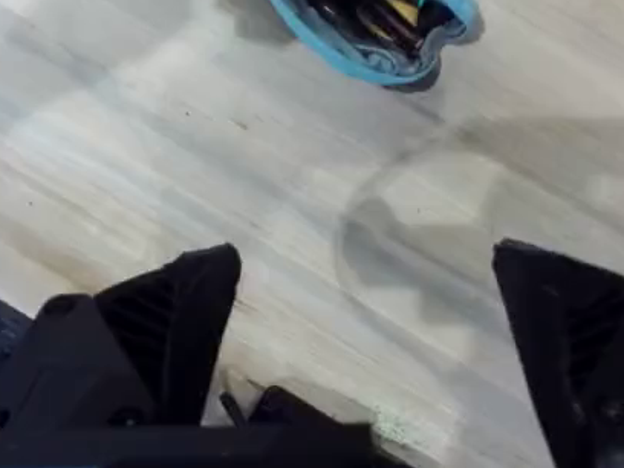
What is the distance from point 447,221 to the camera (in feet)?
1.33

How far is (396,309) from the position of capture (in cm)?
42.9

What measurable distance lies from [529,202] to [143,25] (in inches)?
12.43

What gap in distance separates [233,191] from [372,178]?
0.11 metres

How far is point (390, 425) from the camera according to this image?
1.473 feet

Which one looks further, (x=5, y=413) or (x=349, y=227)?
(x=349, y=227)

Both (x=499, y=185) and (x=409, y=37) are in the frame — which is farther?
(x=499, y=185)

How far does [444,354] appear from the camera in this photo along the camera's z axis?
0.43 meters

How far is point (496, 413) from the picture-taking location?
427mm

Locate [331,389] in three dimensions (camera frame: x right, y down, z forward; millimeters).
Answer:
(16, 125, 454)

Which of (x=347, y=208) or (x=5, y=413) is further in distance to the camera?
(x=347, y=208)

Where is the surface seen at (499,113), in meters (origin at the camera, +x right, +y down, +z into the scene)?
(0.132, -0.085, 0.383)

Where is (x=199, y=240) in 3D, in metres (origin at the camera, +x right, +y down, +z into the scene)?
(-0.088, 0.005, 0.454)

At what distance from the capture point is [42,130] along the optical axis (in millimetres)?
465

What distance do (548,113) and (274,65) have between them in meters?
0.20

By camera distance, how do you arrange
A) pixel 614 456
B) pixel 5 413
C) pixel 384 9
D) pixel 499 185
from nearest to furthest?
pixel 614 456
pixel 5 413
pixel 384 9
pixel 499 185

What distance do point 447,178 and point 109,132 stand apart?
0.27 m

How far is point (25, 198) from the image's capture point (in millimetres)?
481

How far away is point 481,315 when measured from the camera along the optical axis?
0.41 metres

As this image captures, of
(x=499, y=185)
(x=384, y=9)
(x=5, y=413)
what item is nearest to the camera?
(x=5, y=413)

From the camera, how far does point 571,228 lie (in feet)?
1.27

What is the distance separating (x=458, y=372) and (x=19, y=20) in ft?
1.43

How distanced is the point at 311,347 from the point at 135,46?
26.9 centimetres
